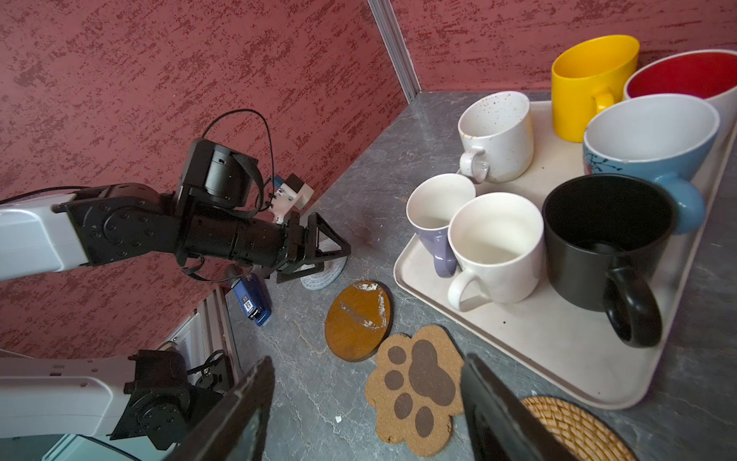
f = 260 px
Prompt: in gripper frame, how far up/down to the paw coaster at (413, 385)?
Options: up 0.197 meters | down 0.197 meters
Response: down 0.197 meters

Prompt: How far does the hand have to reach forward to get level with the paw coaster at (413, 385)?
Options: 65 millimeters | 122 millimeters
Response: 122 millimeters

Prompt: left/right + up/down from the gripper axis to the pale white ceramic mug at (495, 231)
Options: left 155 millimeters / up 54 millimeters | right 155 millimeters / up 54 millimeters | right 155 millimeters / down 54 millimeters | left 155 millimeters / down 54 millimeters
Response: right 155 millimeters / down 54 millimeters

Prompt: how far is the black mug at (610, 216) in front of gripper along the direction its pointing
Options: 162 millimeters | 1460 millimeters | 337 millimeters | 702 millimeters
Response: 162 millimeters

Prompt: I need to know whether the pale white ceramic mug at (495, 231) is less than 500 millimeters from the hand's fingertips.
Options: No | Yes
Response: Yes

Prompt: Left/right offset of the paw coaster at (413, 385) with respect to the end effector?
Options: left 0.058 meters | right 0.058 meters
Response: right 0.058 meters

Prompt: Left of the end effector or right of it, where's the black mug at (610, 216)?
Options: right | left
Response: right

